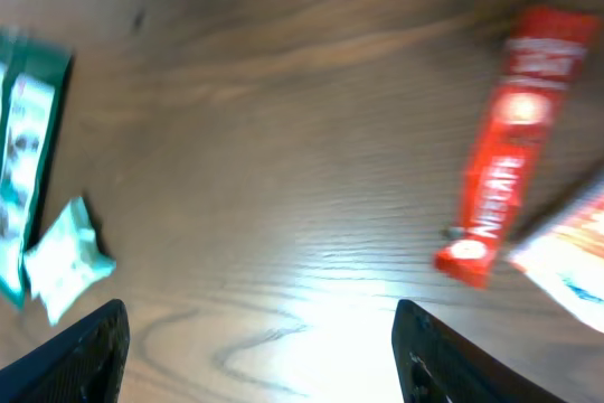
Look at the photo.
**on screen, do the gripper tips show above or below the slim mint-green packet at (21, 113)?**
below

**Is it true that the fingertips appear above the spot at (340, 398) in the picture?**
yes

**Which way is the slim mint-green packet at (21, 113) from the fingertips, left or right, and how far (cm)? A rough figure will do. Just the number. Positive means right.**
-25

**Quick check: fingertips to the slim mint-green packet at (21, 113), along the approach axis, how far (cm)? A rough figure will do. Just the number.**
31

